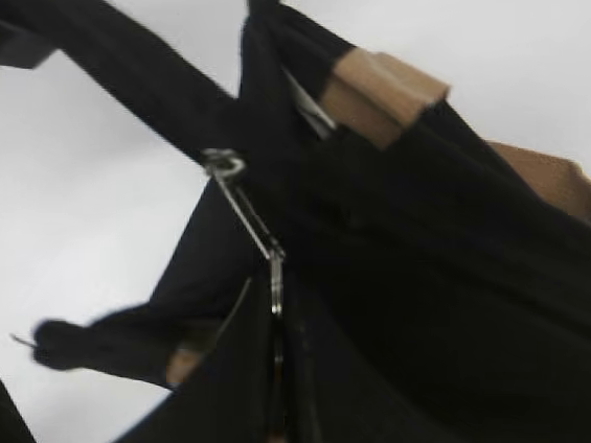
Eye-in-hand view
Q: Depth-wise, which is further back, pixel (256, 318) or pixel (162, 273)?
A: pixel (162, 273)
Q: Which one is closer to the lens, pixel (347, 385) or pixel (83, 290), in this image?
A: pixel (347, 385)
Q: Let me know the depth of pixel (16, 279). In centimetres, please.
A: 29.0
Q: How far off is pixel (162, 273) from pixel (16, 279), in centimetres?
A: 8.4
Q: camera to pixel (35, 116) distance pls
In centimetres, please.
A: 29.9
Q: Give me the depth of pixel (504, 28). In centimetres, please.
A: 31.4
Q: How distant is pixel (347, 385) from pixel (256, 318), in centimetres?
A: 2.6
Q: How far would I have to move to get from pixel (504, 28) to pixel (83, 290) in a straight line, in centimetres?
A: 29.3
